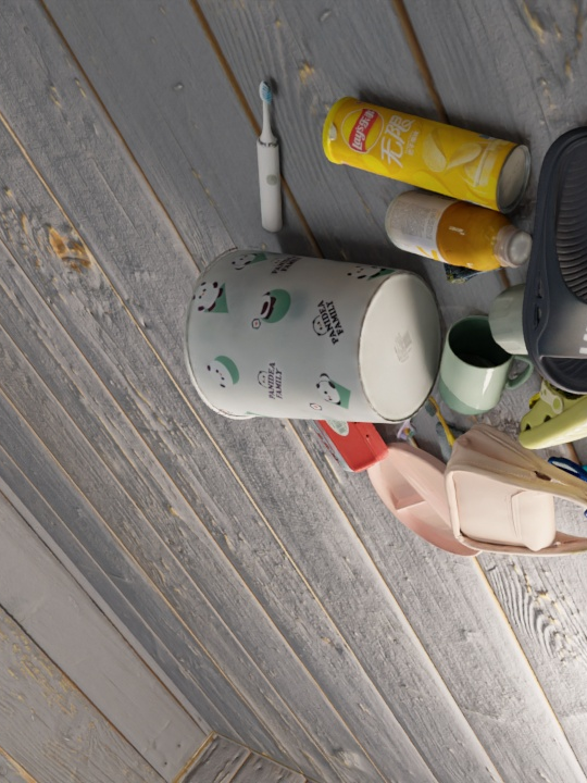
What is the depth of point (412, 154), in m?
0.993
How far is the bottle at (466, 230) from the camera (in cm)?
105.3
